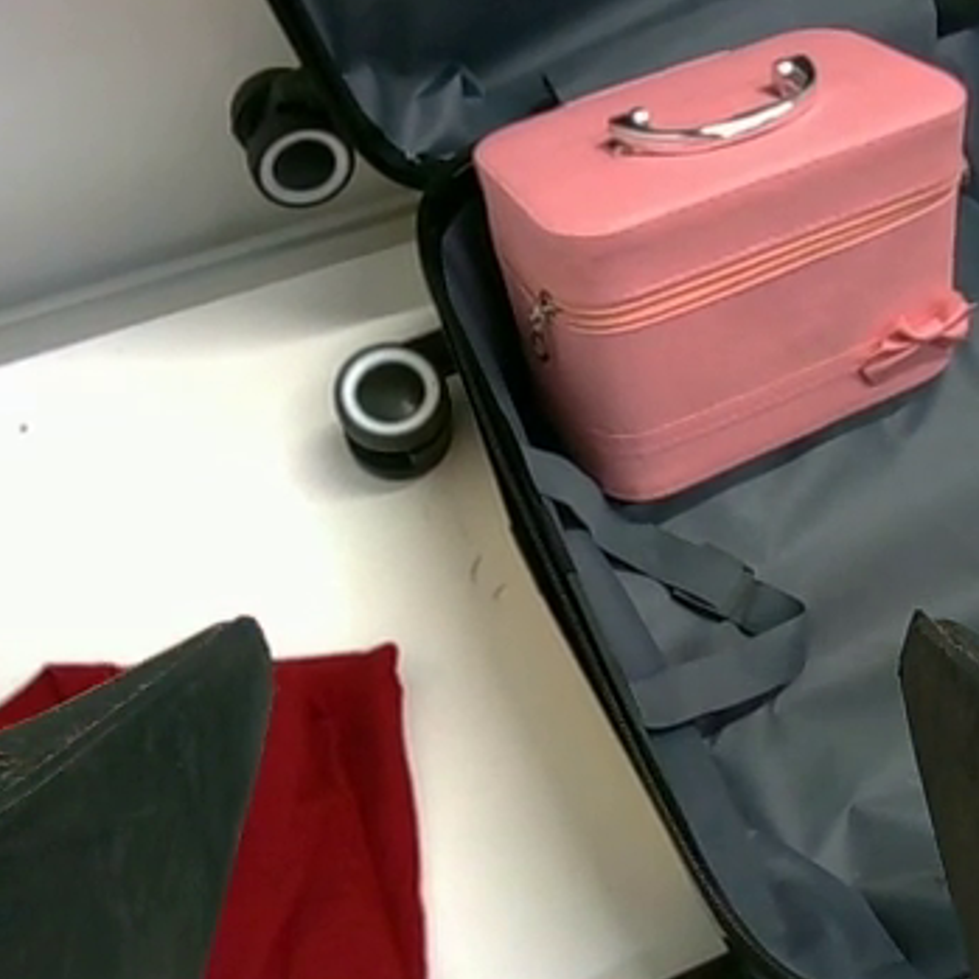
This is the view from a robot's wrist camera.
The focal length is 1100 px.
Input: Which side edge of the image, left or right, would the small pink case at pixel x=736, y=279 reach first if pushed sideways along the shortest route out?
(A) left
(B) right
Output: B
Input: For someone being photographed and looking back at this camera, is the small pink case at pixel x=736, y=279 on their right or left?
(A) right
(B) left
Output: B
